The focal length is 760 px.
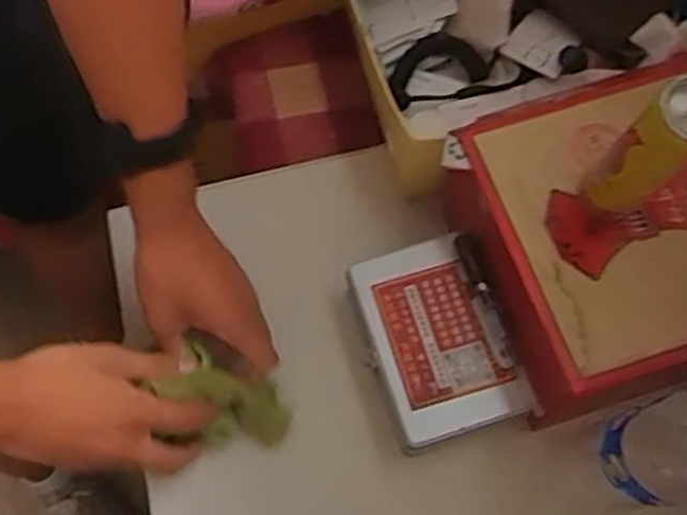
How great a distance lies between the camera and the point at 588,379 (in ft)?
1.556

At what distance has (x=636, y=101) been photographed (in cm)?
53.7

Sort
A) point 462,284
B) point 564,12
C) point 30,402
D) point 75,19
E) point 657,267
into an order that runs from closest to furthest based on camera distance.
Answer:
point 75,19, point 30,402, point 657,267, point 462,284, point 564,12

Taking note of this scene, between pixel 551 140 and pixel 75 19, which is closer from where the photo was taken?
pixel 75 19

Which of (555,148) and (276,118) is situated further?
(276,118)

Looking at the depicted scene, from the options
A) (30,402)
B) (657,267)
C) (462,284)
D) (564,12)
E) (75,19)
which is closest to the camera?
(75,19)

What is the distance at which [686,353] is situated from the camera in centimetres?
44.2

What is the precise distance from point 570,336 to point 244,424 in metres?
0.250

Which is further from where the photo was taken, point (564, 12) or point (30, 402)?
point (564, 12)

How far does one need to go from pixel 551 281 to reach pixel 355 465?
0.699 feet

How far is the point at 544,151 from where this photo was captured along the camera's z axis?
0.534m

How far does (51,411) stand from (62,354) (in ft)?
0.125

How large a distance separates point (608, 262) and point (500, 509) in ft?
0.662

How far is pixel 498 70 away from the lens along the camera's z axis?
0.643 meters

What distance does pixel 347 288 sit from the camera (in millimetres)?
625

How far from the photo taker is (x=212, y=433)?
0.555 m

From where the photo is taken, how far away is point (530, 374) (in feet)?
1.768

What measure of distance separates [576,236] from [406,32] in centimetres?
26.1

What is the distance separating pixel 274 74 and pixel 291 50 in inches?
1.25

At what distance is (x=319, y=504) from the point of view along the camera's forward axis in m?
0.583

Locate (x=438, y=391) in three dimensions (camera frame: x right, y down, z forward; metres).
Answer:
(0.068, 0.096, 0.548)

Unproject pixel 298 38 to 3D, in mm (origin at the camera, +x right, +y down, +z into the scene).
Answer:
(-43, -211, 732)

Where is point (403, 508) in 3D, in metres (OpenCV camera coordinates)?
(0.045, 0.189, 0.576)
